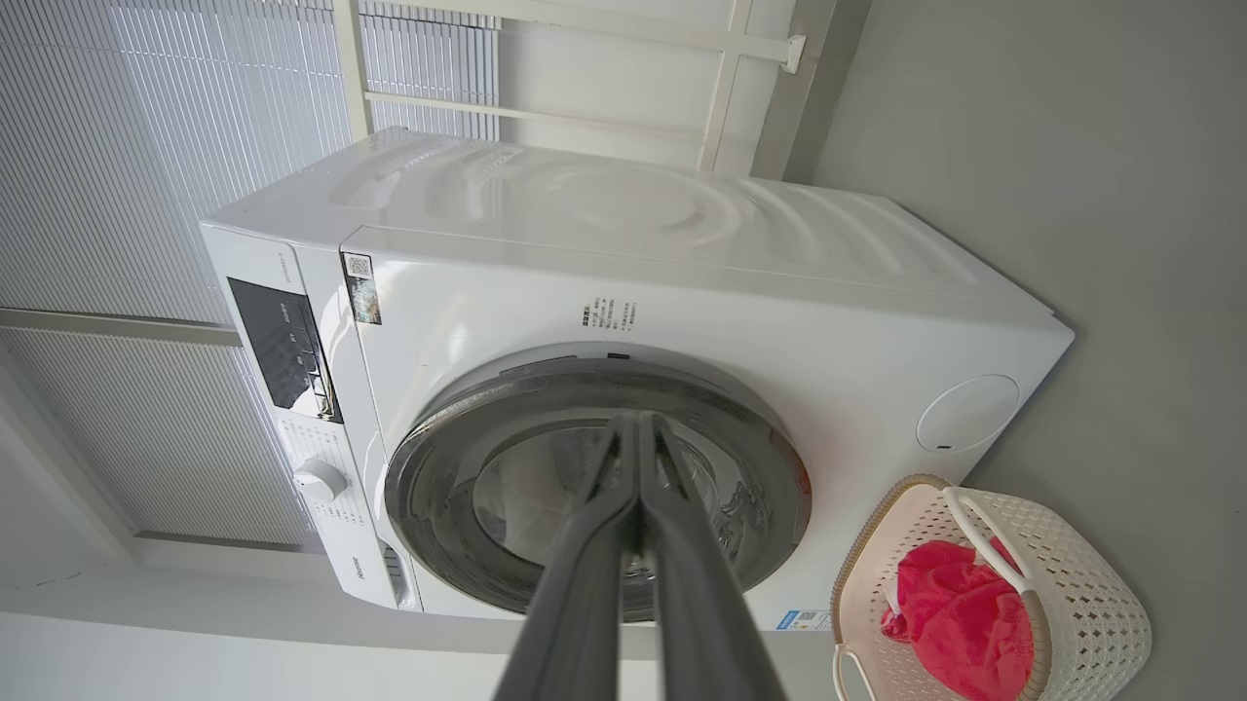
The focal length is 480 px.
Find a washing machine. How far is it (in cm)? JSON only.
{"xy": [682, 292], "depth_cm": 40.1}
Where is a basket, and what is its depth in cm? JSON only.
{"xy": [1091, 584], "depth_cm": 32.3}
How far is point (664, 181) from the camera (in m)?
0.632
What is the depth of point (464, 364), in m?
0.430
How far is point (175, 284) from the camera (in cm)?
124.0
